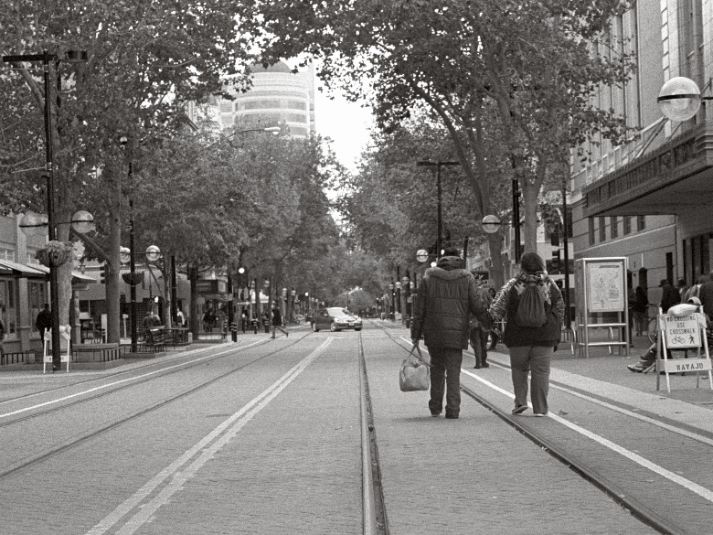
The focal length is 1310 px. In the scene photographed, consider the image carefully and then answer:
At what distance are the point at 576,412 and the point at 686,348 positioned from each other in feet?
12.8

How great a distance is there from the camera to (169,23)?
1321 inches

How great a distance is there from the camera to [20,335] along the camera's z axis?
49930mm

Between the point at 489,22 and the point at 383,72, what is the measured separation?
6.77 metres

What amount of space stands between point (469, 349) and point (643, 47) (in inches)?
520

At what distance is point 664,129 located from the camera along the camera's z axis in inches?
1529

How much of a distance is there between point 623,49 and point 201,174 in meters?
16.1

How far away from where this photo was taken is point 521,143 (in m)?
33.9

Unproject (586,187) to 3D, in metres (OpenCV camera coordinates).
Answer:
(7.59, -2.65, 43.21)

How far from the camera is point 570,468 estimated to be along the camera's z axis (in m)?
10.4

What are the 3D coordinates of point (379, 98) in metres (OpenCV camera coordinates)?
(0.72, -5.20, 40.23)

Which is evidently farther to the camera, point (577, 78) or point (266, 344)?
point (266, 344)

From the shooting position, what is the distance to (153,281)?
67.1m

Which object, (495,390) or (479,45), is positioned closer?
(495,390)

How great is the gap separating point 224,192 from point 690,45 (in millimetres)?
19884

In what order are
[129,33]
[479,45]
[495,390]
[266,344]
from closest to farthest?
1. [495,390]
2. [129,33]
3. [479,45]
4. [266,344]

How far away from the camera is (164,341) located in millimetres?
45276

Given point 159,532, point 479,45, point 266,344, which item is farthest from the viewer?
point 266,344

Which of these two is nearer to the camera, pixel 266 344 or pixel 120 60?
pixel 120 60

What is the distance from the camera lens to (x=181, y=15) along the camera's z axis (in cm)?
3508

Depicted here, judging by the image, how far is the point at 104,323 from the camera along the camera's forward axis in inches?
2657

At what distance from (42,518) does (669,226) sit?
36.9 meters

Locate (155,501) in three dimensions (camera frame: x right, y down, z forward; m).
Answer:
(-1.39, 1.62, 9.06)
